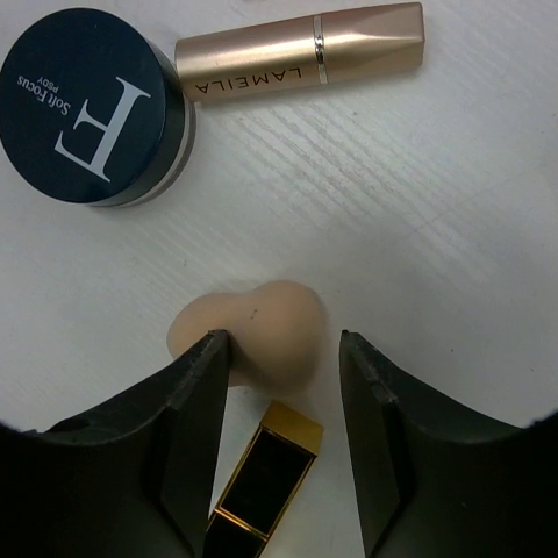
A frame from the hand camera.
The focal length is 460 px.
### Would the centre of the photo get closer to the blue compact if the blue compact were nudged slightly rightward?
Yes.

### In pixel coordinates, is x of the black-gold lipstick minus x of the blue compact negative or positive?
Positive.

